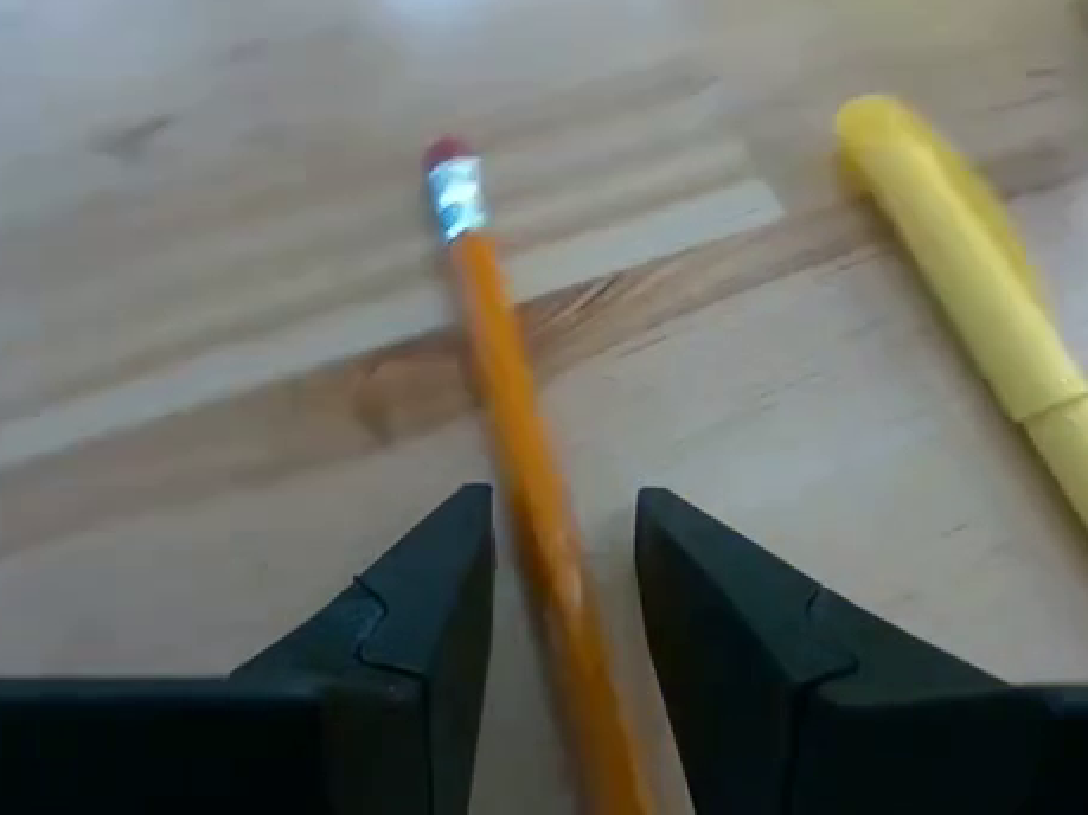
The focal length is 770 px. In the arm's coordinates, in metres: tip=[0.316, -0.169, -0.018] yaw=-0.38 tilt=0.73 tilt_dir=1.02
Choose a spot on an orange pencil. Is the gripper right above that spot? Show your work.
Orange pencil: pixel (491, 318)
Spot straight below the gripper: (571, 529)
Offset right in the picture ≈ -0.014 m
Offset up in the picture ≈ 0.025 m
Picture right, in the arm's axes = (cos(yaw), sin(yaw)) = (cos(-0.38), sin(-0.38)) = (0.929, -0.371)
Picture up, in the arm's axes = (-sin(yaw), cos(yaw)) = (0.371, 0.929)
Move = offset right * picture right + offset up * picture up = -0.014 * (0.929, -0.371) + 0.025 * (0.371, 0.929) = (-0.004, 0.028) m
Goal = tip + move = (0.316, -0.169) + (-0.004, 0.028) = (0.312, -0.141) m
Distance to move = sqrt((-0.004)^2 + 0.028^2) = 0.028 m
Lined up (within 0.02 m)? 0.028 >= 0.02, so no
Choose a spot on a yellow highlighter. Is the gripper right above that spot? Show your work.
Yellow highlighter: pixel (994, 318)
Spot straight below the gripper: (571, 529)
Offset right in the picture ≈ 0.055 m
Offset up in the picture ≈ 0.026 m
Picture right, in the arm's axes = (cos(yaw), sin(yaw)) = (cos(-0.38), sin(-0.38)) = (0.929, -0.371)
Picture up, in the arm's axes = (-sin(yaw), cos(yaw)) = (0.371, 0.929)
Move = offset right * picture right + offset up * picture up = 0.055 * (0.929, -0.371) + 0.026 * (0.371, 0.929) = (0.061, 0.004) m
Goal = tip + move = (0.316, -0.169) + (0.061, 0.004) = (0.377, -0.165) m
Distance to move = sqrt(0.061^2 + 0.004^2) = 0.061 m
Lined up (within 0.02 m)? 0.061 >= 0.02, so no
